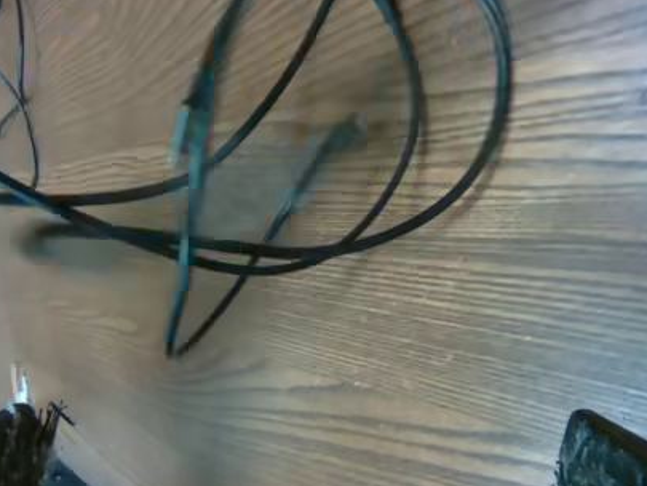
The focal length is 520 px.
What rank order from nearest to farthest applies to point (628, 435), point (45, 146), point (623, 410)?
point (628, 435), point (623, 410), point (45, 146)

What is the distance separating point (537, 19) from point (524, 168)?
5.7 centimetres

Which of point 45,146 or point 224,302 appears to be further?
point 45,146

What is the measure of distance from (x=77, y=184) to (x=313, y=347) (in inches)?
13.80

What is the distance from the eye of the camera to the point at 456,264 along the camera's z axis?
24.5 centimetres

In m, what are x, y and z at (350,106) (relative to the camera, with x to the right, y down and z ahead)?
(0.014, -0.071, 0.271)

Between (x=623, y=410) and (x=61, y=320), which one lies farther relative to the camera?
(x=61, y=320)

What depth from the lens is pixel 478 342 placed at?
0.244 meters

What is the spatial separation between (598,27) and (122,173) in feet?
1.284

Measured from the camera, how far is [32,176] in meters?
0.626

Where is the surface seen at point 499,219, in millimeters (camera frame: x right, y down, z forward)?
(76, -10, 226)

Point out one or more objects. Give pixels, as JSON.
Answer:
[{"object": "cables", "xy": [286, 250]}]

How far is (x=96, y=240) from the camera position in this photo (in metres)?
0.525

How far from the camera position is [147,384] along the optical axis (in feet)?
1.640

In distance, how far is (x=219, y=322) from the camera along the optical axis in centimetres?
39.2

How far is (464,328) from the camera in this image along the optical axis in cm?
24.7

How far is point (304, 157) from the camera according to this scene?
30.0 centimetres

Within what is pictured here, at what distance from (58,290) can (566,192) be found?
608mm
